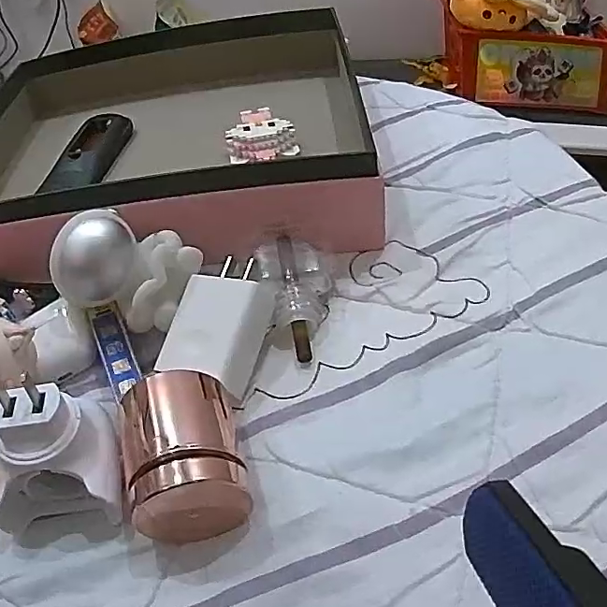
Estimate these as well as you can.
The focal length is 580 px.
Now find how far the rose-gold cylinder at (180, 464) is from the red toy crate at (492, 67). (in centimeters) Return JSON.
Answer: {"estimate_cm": 100.1}
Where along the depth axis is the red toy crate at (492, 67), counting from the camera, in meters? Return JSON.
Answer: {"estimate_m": 0.890}
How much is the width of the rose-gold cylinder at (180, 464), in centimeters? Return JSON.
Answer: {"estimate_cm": 4.1}
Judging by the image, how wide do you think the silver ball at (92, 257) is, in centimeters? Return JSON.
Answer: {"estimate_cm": 4.2}
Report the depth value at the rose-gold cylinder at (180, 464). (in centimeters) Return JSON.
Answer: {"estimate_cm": 19.5}
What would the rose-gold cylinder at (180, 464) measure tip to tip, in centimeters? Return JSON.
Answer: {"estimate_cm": 6.5}
